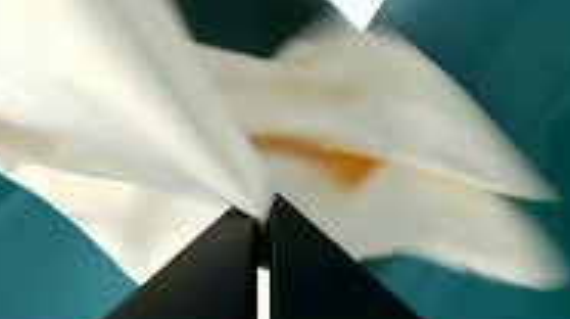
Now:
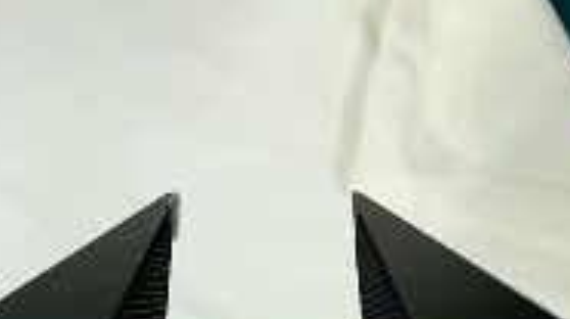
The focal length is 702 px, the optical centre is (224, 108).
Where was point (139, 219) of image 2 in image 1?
on the gripper
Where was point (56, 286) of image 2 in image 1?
on the gripper
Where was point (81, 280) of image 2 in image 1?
on the gripper
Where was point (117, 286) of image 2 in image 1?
on the gripper
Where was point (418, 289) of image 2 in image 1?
on the gripper
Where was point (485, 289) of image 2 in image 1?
on the gripper
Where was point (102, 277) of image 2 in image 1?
on the gripper
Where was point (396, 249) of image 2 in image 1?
on the gripper
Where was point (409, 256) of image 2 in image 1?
on the gripper
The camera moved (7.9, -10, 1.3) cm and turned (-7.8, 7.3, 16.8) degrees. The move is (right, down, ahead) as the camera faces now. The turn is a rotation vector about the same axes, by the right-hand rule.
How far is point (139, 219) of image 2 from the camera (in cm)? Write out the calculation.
In image 1: it moves with the camera, so can't triangulate
Estimated depth ≈ 15.0 cm
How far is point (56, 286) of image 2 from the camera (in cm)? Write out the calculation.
In image 1: it moves with the camera, so can't triangulate
Estimated depth ≈ 11.5 cm
